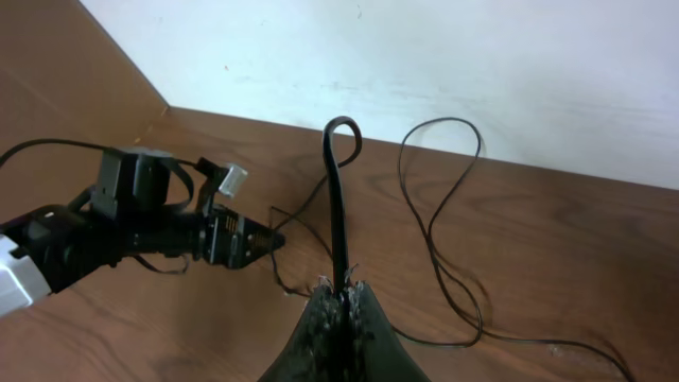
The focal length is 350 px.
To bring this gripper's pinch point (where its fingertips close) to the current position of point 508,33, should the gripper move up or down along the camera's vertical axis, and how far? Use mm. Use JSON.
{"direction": "up", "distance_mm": 241}

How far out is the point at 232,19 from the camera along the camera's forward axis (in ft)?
2.09

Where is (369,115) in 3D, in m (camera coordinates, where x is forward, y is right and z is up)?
(0.703, 0.068, 0.152)

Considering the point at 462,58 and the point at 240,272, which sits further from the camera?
the point at 240,272

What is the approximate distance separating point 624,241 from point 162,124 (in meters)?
1.10

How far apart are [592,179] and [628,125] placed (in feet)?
0.42

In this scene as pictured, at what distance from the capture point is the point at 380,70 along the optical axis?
1.953 feet

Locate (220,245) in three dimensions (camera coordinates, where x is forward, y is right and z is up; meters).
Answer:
(0.430, -0.145, -0.070)

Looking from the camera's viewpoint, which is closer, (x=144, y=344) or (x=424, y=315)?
(x=424, y=315)

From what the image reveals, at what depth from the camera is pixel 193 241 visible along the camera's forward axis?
1.415ft

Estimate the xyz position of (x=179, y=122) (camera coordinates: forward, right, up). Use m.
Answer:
(0.989, -0.451, 0.193)

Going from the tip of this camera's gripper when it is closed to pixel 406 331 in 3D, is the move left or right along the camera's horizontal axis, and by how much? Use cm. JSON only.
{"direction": "right", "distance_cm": 11.0}

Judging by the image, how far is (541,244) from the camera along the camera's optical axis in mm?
554

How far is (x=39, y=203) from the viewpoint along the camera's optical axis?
82.5 cm

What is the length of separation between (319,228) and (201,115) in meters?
0.55

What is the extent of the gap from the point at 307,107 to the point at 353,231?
303 mm

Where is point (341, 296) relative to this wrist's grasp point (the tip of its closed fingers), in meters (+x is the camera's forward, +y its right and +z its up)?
(-0.010, 0.001, 0.009)

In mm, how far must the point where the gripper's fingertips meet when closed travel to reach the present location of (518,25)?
484

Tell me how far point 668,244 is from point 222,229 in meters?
0.64

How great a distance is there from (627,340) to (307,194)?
0.56 meters

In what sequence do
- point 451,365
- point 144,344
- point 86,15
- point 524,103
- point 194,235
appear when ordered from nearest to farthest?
1. point 194,235
2. point 451,365
3. point 524,103
4. point 144,344
5. point 86,15

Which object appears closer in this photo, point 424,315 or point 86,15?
point 424,315

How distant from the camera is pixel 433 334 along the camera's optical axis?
52.2cm

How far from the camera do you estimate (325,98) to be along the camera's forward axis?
0.72 metres

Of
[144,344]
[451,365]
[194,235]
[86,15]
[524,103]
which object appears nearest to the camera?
[194,235]

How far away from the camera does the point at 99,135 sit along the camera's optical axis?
899 mm

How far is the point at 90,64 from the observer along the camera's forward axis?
0.84m
